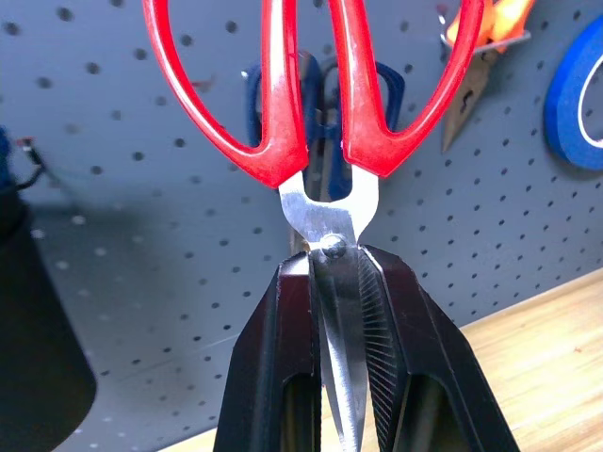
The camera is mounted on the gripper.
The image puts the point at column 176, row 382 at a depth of 33.2 cm.
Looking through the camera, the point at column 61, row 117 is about 21.1 cm away.
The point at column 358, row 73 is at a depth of 9.3 cm.
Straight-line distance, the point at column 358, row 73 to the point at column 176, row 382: 32.2 cm.
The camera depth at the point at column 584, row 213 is 35.8 cm.
